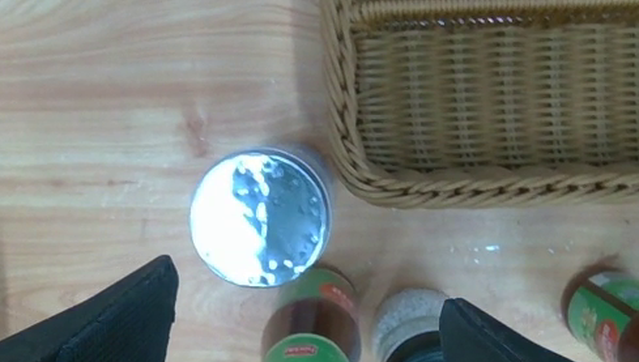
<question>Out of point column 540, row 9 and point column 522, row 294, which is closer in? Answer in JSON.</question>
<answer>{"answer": "point column 540, row 9"}</answer>
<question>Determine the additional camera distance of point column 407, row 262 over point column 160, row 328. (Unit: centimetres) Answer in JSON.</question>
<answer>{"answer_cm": 24.2}</answer>
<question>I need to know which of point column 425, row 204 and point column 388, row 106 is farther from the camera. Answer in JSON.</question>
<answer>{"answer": "point column 388, row 106"}</answer>
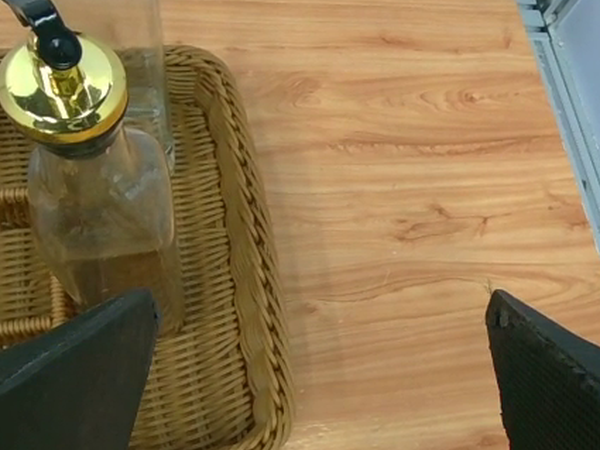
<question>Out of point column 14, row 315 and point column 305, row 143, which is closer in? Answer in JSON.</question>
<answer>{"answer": "point column 14, row 315"}</answer>
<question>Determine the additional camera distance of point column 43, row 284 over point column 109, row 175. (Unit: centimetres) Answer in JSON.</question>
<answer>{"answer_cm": 20.5}</answer>
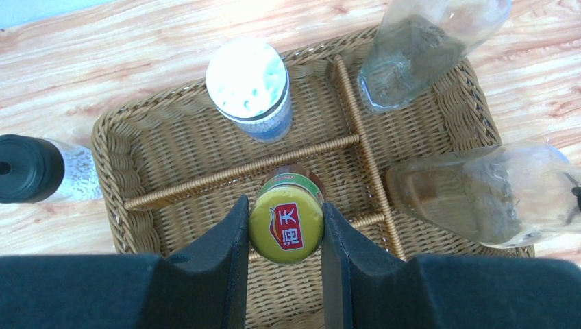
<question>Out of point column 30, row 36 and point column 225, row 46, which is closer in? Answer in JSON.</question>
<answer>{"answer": "point column 225, row 46"}</answer>
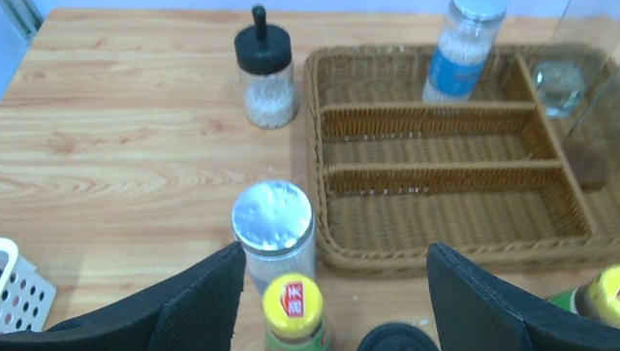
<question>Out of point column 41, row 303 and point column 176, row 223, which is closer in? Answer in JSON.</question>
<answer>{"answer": "point column 41, row 303"}</answer>
